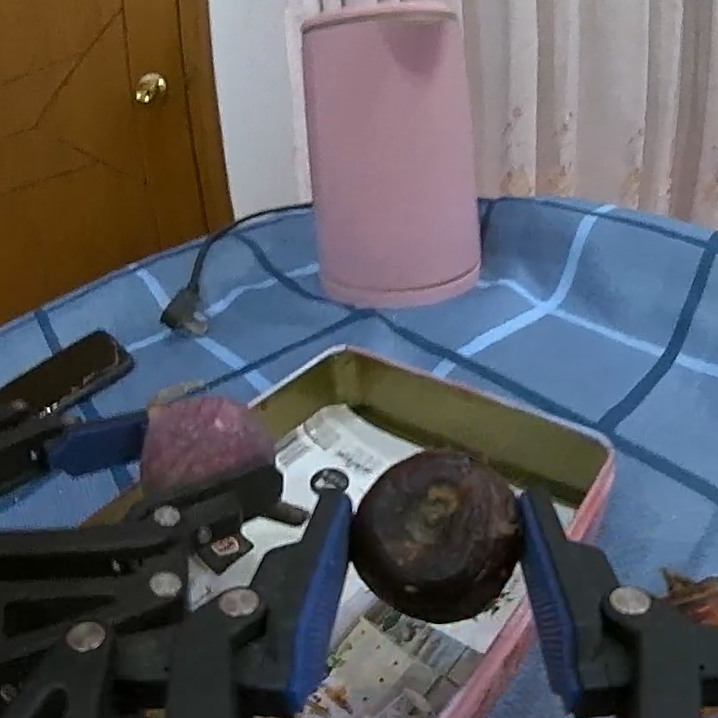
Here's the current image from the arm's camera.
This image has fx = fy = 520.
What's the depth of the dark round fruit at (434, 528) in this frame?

around 106 millimeters

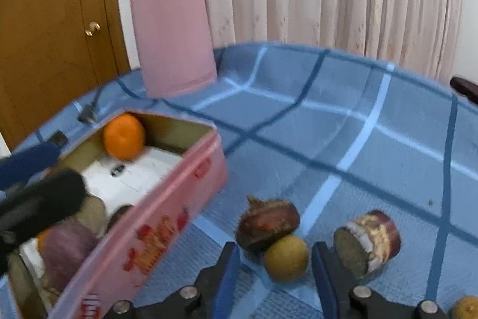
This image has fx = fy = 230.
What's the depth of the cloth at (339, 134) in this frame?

around 234 millimeters

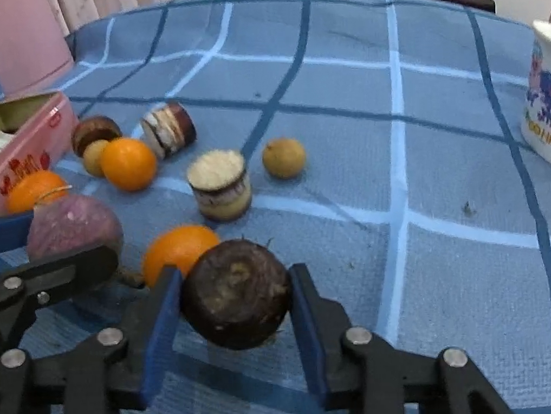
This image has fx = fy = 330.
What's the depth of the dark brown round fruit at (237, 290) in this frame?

around 106 millimeters

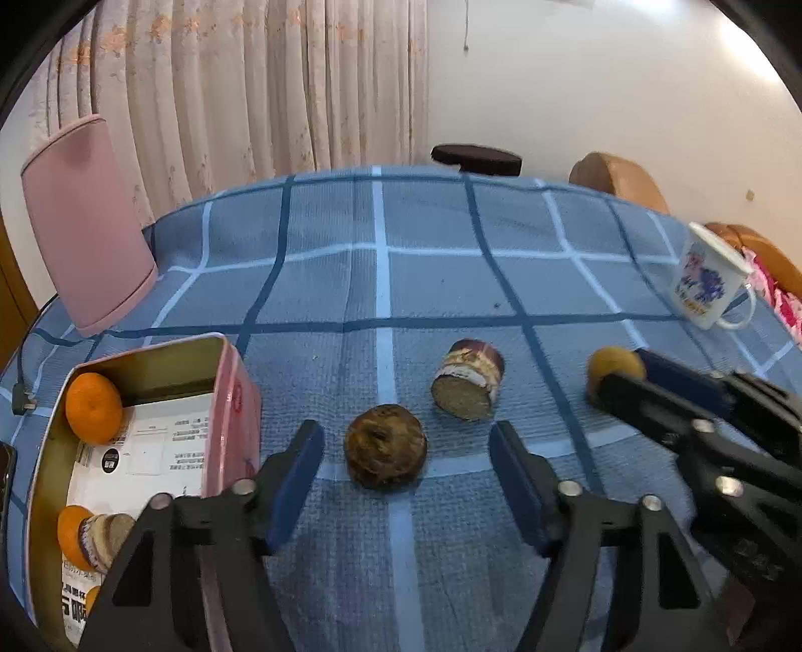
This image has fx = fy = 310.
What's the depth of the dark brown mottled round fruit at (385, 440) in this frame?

around 129 millimeters

